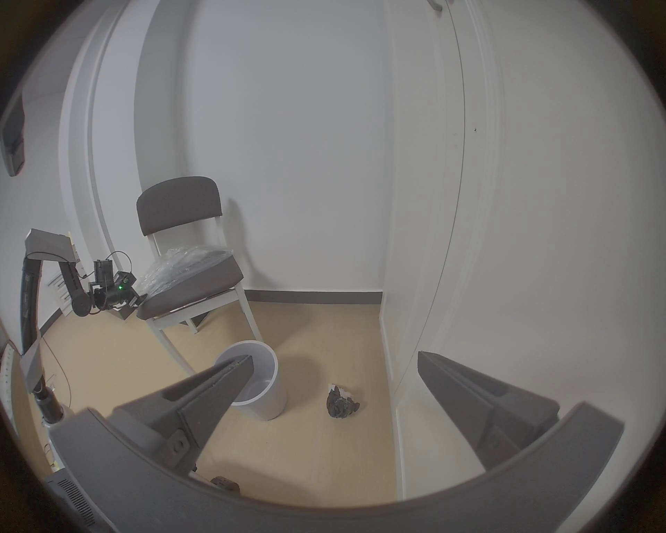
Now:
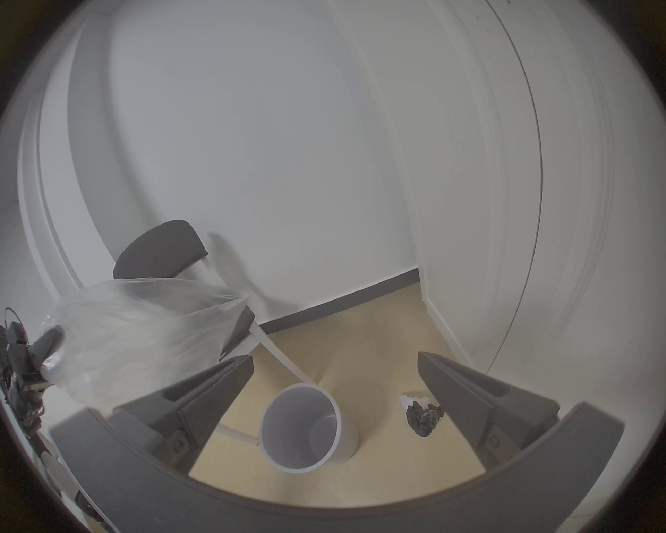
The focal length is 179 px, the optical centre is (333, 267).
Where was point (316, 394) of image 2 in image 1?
[265, 351]
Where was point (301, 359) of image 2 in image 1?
[264, 329]
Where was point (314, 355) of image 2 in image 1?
[275, 330]
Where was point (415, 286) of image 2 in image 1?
[376, 306]
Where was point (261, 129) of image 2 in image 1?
[303, 134]
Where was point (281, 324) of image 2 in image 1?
[261, 296]
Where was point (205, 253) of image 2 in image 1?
[220, 214]
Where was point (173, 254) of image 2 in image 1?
[194, 205]
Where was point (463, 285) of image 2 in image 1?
[401, 312]
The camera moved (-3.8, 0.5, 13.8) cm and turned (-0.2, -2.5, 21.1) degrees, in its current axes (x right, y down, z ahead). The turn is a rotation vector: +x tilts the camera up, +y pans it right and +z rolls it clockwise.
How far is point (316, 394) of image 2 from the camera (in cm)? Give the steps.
In image 1: (265, 351)
Lens distortion: too large to triangulate
Estimated depth ~ 43.2 cm
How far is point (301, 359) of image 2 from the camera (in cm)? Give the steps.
In image 1: (264, 329)
Lens distortion: too large to triangulate
Estimated depth ~ 78.1 cm
